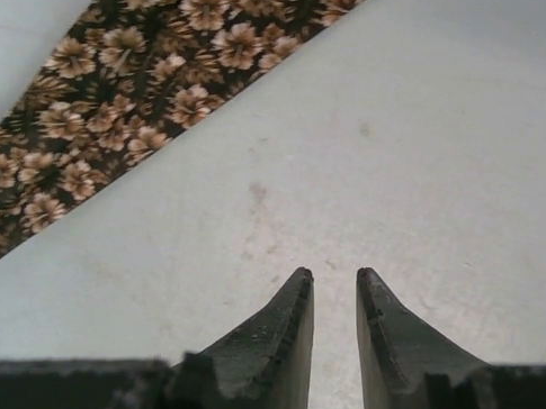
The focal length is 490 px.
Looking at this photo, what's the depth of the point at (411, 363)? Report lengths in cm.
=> Approximately 7.3 cm.
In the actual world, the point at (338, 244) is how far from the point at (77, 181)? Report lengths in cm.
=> It's about 17.0 cm.
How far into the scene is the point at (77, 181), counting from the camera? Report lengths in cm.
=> It's about 31.9 cm away.
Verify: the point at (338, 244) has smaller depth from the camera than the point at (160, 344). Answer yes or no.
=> yes
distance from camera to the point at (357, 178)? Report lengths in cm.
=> Roughly 24.4 cm.
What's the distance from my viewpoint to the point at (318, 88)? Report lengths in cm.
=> That's 23.9 cm.
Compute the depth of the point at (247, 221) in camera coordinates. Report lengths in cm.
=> I'd say 28.2 cm.
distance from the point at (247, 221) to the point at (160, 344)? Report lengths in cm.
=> The distance is about 12.5 cm.
